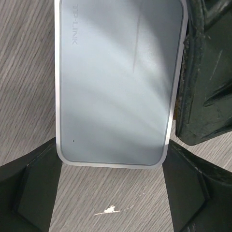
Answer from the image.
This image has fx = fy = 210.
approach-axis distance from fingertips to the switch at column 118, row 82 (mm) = 9
